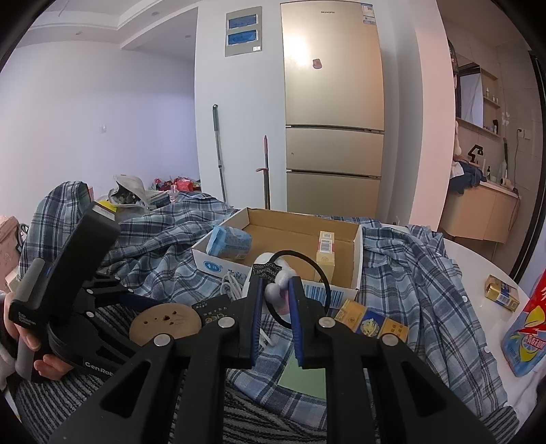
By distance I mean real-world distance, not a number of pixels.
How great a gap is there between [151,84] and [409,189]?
3.402 metres

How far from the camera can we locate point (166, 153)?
9.344 ft

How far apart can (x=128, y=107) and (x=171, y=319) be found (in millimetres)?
3053

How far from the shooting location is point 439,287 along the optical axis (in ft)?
0.696

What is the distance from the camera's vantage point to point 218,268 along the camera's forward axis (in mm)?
291

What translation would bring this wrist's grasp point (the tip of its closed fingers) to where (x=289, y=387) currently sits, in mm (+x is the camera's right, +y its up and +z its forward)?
(15, -110, 23)

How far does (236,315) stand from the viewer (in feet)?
0.276

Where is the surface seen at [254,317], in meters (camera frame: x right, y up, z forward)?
(-0.007, -0.038, 0.082)

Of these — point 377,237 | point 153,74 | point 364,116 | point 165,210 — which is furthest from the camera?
point 153,74

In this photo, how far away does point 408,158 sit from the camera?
1.121 metres

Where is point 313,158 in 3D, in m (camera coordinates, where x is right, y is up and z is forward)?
(0.217, 0.365, 1.057)

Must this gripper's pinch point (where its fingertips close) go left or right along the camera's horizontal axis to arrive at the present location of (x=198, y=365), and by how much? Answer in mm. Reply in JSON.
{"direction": "left", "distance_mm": 24}

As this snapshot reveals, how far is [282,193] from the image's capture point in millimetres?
1729

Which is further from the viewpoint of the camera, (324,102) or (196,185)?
(196,185)

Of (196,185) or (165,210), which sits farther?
(196,185)

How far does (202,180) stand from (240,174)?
1.360 ft

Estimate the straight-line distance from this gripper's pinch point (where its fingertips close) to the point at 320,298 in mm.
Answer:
140

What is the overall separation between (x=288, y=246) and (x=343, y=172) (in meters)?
0.812

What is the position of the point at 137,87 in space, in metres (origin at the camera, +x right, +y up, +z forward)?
(-1.865, 1.951, 1.963)

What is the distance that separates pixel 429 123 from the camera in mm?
820

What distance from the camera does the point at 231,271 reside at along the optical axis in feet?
0.929

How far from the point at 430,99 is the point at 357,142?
0.569 meters

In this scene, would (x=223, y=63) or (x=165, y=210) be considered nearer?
(x=165, y=210)

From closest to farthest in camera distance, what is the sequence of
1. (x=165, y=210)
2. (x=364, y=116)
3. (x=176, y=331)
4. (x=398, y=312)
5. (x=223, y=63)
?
(x=176, y=331)
(x=398, y=312)
(x=165, y=210)
(x=364, y=116)
(x=223, y=63)

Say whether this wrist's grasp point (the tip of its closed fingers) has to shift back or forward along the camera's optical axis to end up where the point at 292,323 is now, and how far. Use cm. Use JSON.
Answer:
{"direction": "back", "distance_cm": 4.3}

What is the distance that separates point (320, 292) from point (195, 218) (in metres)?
0.334

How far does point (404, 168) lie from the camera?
1.192 meters
